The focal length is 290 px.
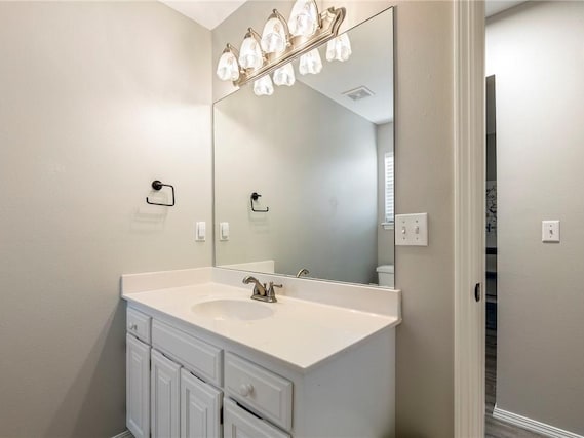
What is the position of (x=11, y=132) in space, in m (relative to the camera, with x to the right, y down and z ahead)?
(-1.17, -0.36, 1.28)

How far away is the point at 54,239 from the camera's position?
1.38 m

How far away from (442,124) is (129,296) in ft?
5.26

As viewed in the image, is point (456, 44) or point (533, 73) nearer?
point (456, 44)

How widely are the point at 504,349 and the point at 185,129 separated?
7.59 feet

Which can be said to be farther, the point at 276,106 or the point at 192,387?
the point at 276,106

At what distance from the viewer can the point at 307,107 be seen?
5.03ft

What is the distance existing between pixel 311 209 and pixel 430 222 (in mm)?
631

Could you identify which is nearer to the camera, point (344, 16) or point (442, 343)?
point (442, 343)

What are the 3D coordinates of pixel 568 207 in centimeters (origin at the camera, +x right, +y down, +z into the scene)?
(144, -6, 147)

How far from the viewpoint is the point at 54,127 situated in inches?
54.3

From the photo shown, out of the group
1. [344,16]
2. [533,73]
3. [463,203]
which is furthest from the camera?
[533,73]

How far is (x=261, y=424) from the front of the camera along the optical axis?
32.6 inches

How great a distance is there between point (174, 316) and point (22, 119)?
1.07 m

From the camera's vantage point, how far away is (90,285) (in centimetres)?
147

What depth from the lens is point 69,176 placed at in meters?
1.41

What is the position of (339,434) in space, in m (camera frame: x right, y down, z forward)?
(0.14, 0.62, 0.83)

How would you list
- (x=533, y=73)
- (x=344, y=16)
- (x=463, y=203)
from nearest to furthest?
(x=463, y=203) → (x=344, y=16) → (x=533, y=73)

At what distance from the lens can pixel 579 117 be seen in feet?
4.71

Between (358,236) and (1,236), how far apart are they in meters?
1.49

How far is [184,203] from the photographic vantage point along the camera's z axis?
182 centimetres

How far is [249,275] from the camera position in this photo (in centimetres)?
168

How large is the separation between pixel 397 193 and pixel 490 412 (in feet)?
5.25
